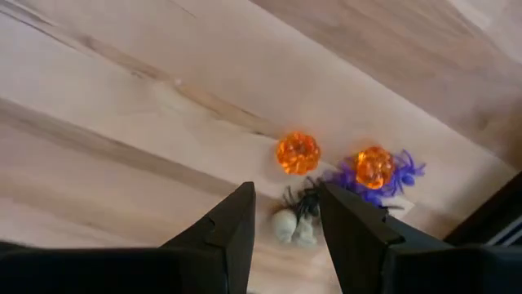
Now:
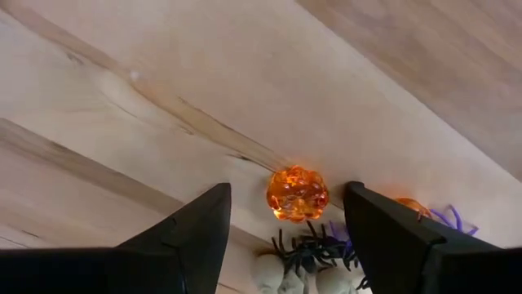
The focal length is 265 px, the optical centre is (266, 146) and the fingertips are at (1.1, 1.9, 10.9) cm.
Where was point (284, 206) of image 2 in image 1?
[290, 164]
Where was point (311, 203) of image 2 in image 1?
[309, 160]
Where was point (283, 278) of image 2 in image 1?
[296, 227]
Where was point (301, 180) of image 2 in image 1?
[299, 143]
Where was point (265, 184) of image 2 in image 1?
[274, 151]
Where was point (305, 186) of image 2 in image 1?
[303, 147]
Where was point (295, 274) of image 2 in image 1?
[305, 221]
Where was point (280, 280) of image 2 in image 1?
[294, 228]
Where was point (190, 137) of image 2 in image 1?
[220, 123]
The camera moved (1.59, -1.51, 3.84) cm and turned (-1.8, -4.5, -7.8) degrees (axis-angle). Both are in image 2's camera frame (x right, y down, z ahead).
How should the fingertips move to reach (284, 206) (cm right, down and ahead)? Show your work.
In image 1: (290, 164)
Lens distortion: small
Corrected for the turn = (290, 164) rotated by (1.8, 4.5, 7.8) degrees = (309, 160)
Parallax in y = 160 − 206 = -46 px
Pixels from centre = 160 − 146 = 14 px
Depth = (focal length × move down − pixels from centre × move ahead) / parallax = (265 × (-1.51) − 14 × 3.84) / (-46) = (-400.15 − 53.76) / (-46) = -453.91 / (-46) = 9.9 cm
Right of the camera = (x − centre x) × depth / focal length = (284 − 266) × 9.9 / 265 = 0.7 cm
Down from the camera = (y − centre y) × depth / focal length = (206 − 146) × 9.9 / 265 = 2.2 cm
From the fingertips = (right, down, depth) − fingertips = (0.7, 2.2, 9.9) − (1.1, 1.9, 10.9) = (-0.4, 0.3, -1.0) cm
Between the fingers? yes
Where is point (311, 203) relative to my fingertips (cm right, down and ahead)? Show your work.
In image 1: (309, 160)
Lens distortion: small
Corrected for the turn = (309, 160) rotated by (1.8, 4.5, 7.8) degrees = (329, 159)
Parallax in y = 159 − 203 = -44 px
Pixels from centre = 159 − 146 = 13 px
Depth = (focal length × move down − pixels from centre × move ahead) / parallax = (265 × (-1.51) − 13 × 3.84) / (-44) = (-400.15 − 49.92) / (-44) = -450.07 / (-44) = 10.2 cm
Right of the camera = (x − centre x) × depth / focal length = (311 − 266) × 10.2 / 265 = 1.7 cm
Down from the camera = (y − centre y) × depth / focal length = (203 − 146) × 10.2 / 265 = 2.2 cm
From the fingertips = (right, down, depth) − fingertips = (1.7, 2.2, 10.2) − (1.1, 1.9, 10.9) = (0.6, 0.3, -0.7) cm
Between the fingers? yes
